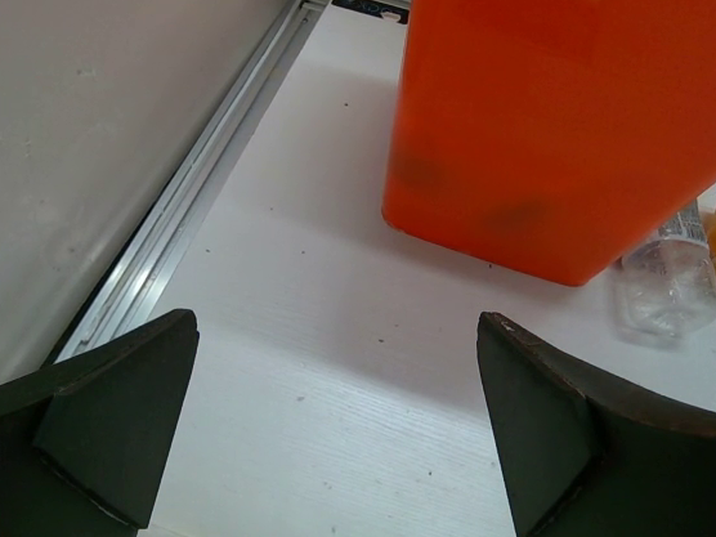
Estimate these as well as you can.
Q: Can you tell me whether the spot at [19, 514] or the spot at [286, 410] is closer to the camera?
Options: the spot at [286, 410] | the spot at [19, 514]
A: the spot at [19, 514]
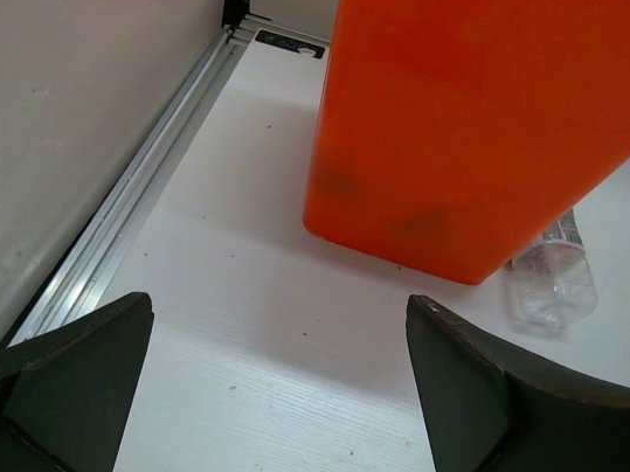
Q: Can you tell me whether the spot at [562, 196] or the spot at [330, 9] is closer to the camera?
Options: the spot at [330, 9] | the spot at [562, 196]
A: the spot at [562, 196]
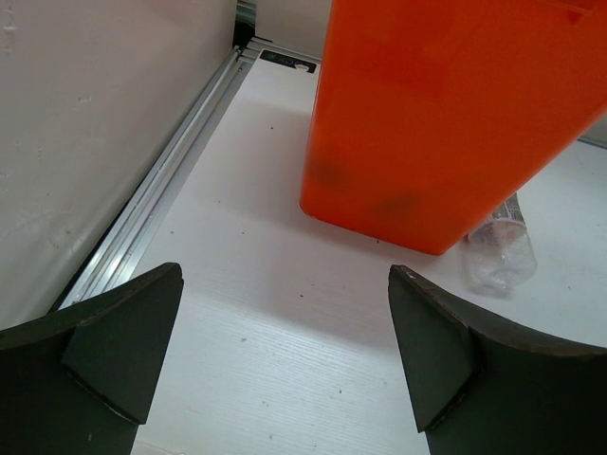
Q: Can you tell me whether the spot at [530, 409] or the spot at [585, 291] is closer to the camera?
Options: the spot at [530, 409] | the spot at [585, 291]
A: the spot at [530, 409]
